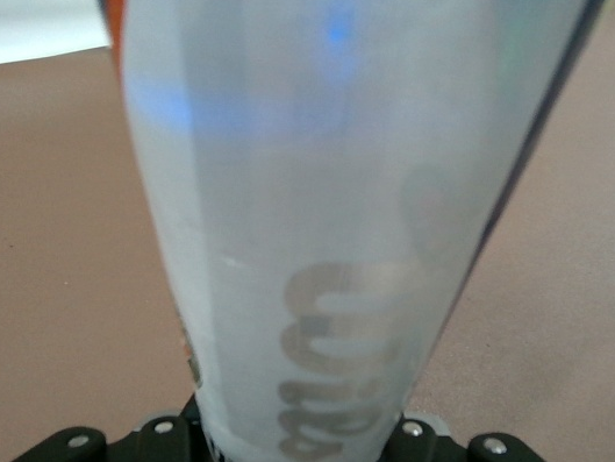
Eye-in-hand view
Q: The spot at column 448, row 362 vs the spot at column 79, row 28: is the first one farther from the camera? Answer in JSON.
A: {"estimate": false}
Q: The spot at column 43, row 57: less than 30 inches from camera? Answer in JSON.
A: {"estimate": true}
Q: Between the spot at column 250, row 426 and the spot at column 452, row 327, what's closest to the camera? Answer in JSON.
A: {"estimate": "spot at column 250, row 426"}
